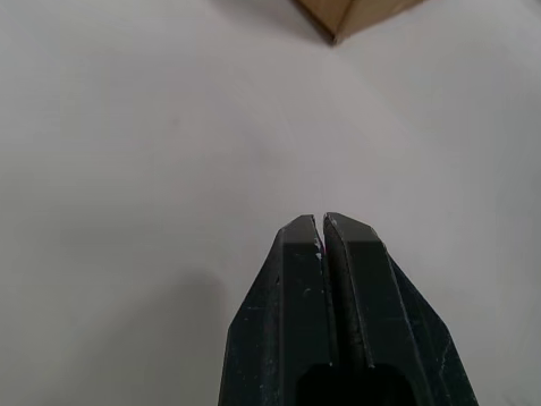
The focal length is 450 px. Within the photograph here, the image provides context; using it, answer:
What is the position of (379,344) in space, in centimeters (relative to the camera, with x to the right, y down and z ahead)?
(1.5, 1.9, 6.0)

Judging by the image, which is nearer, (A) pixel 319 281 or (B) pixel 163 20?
(A) pixel 319 281

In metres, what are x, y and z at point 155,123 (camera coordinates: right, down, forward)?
(-0.032, -0.022, 0.123)

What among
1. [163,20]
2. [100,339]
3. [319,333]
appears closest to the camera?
[319,333]

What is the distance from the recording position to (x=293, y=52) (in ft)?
0.503

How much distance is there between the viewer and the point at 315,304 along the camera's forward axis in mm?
66

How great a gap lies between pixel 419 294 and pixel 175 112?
86 mm

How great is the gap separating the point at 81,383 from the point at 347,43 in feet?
0.459

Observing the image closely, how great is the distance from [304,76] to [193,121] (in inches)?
1.76

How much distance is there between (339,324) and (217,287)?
0.045m

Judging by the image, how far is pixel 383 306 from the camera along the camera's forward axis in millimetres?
65

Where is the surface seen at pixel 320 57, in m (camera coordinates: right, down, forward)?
(0.018, -0.052, 0.156)

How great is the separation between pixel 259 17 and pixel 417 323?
12.8 centimetres

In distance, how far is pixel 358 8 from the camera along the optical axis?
153 millimetres

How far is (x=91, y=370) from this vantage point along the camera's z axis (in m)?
0.091

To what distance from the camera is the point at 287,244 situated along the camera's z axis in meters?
0.077

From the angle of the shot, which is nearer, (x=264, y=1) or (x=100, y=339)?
(x=100, y=339)

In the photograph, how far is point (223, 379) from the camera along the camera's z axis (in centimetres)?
5.9

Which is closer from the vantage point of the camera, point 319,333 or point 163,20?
point 319,333

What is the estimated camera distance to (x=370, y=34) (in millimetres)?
172

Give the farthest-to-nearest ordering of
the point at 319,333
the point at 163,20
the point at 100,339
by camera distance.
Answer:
1. the point at 163,20
2. the point at 100,339
3. the point at 319,333

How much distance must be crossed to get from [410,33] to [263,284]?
14.8 cm

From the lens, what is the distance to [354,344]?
0.062 m
